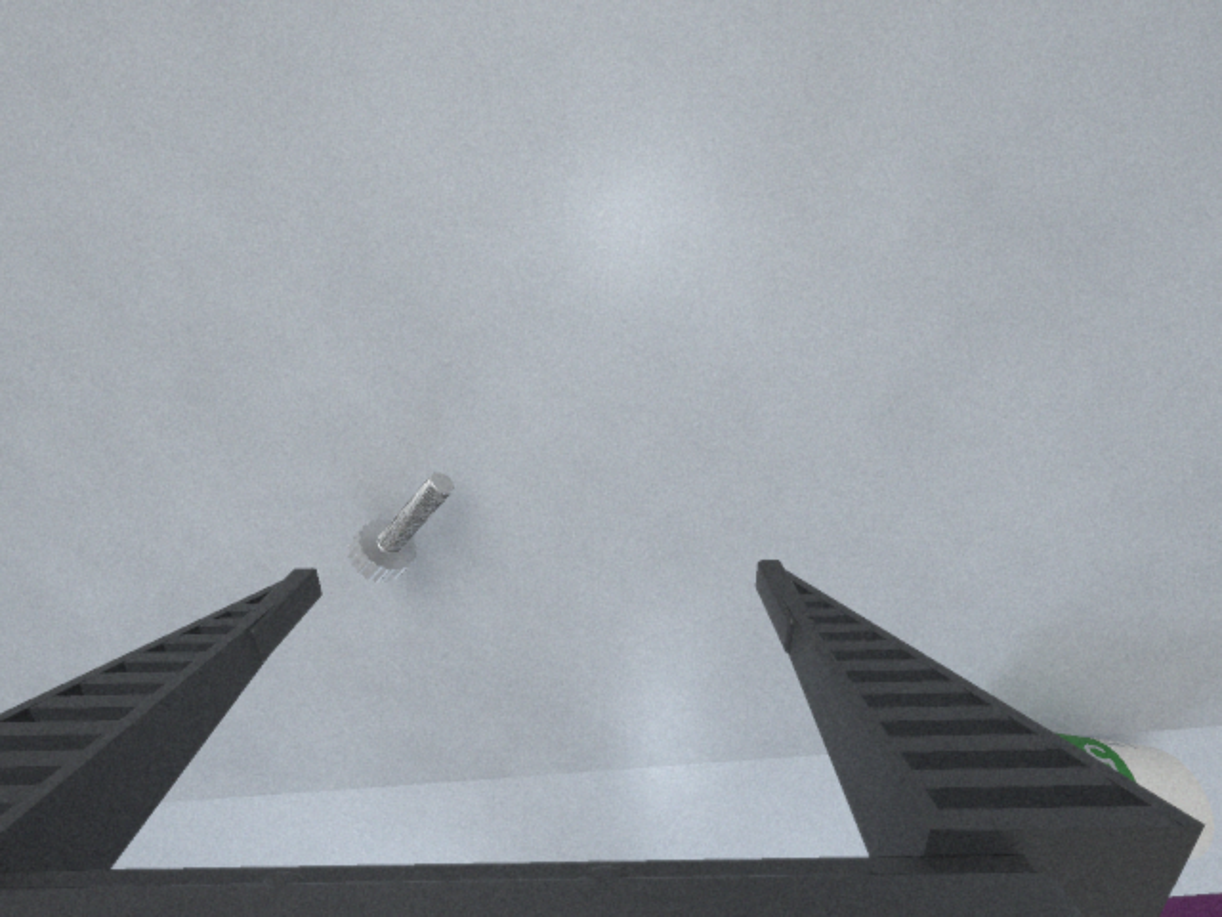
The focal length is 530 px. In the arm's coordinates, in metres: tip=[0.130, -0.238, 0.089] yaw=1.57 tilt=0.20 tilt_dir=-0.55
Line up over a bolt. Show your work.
Bolt: at (388, 545)
Going straight down, the gripper lands at: (565, 490)
Gap right in the picture ≈ -0.054 m
Gap up in the picture ≈ -0.014 m
Picture right, in the arm's axes = (cos(yaw), sin(yaw)) = (cos(1.57), sin(1.57)) = (0.001, 1.000)
Picture up, in the arm's axes = (-sin(yaw), cos(yaw)) = (-1.000, 0.001)
Move = gap right × picture right + gap up × picture up = -0.054 × (0.001, 1.000) + (-0.014) × (-1.000, 0.001) = (0.014, -0.054) m
Goal = tip + move = (0.130, -0.238) + (0.014, -0.054) = (0.144, -0.292) m
Distance to move = √(0.014² + (-0.054)²) = 0.056 m
Lined up before moving (within 0.02 m)? 0.056 ≥ 0.02, so no
